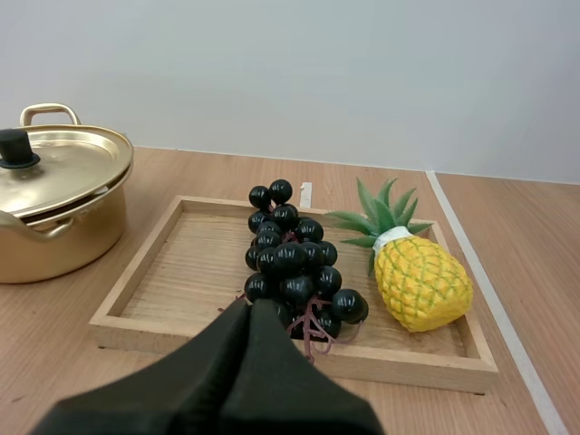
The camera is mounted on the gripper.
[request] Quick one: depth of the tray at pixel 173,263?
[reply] 29.9 cm.
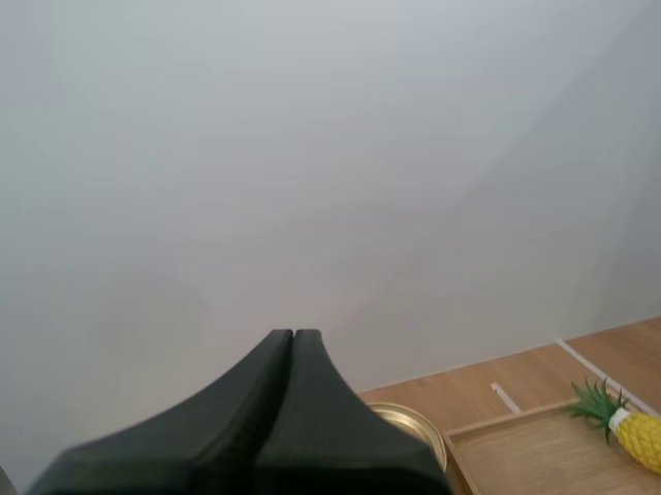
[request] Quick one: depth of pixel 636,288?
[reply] 77.6 cm.
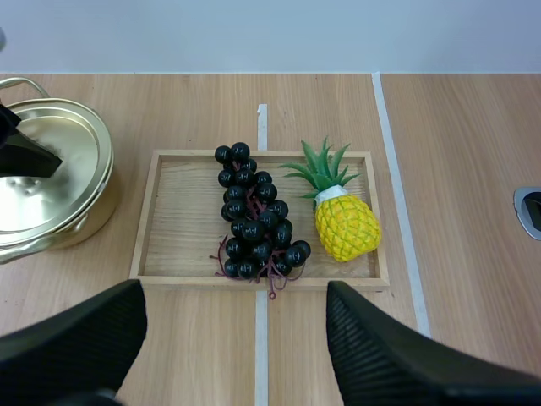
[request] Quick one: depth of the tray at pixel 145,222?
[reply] 35.5 cm.
